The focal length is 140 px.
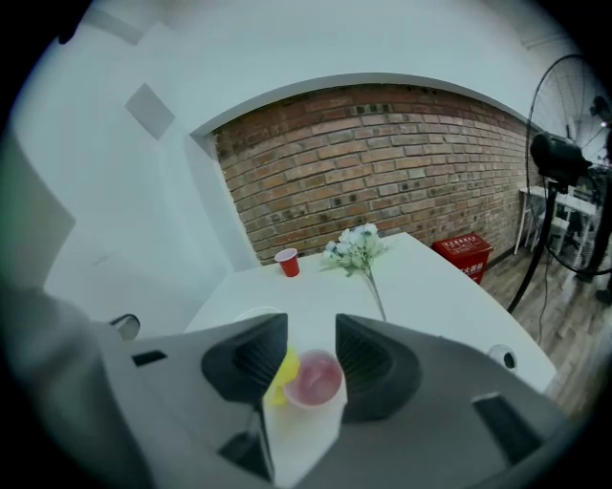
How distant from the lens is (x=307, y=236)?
0.749 meters

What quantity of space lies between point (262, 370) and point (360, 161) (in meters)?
0.754

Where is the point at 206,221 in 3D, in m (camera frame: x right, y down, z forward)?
(-0.441, -0.091, 0.507)

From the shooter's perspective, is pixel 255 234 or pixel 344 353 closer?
pixel 344 353

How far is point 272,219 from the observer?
0.713 meters

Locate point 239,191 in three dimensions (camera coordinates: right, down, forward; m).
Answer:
(-0.373, -0.262, 0.657)

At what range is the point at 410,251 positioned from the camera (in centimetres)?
40.8

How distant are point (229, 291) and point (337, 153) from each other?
2.421 ft

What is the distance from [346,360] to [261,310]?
1.077 feet

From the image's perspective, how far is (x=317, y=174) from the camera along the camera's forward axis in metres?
0.633

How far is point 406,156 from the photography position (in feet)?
1.922

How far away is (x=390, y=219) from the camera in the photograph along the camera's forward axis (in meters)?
0.712

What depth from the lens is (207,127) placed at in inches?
17.31

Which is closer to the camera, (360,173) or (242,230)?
(360,173)

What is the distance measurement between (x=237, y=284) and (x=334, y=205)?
1.814ft

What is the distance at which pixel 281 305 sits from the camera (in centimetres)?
35.7
